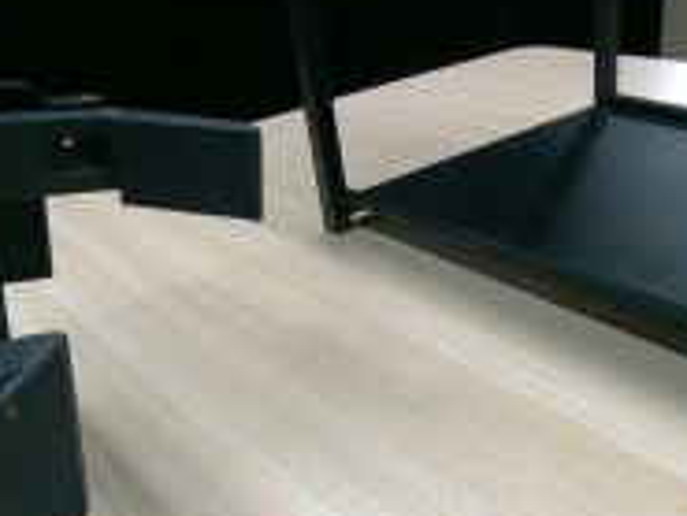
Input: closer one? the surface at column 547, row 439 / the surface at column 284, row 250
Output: surface at column 547, row 439
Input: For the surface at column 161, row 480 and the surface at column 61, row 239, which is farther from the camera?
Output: surface at column 61, row 239
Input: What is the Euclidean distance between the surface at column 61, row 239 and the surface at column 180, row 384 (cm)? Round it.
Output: 18
